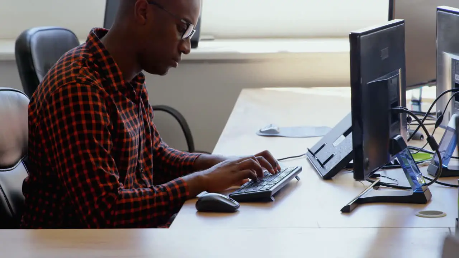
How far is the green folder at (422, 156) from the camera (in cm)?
363.9
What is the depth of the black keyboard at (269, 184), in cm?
331.5
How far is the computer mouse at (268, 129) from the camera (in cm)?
404.7
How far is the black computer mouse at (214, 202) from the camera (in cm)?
319.0
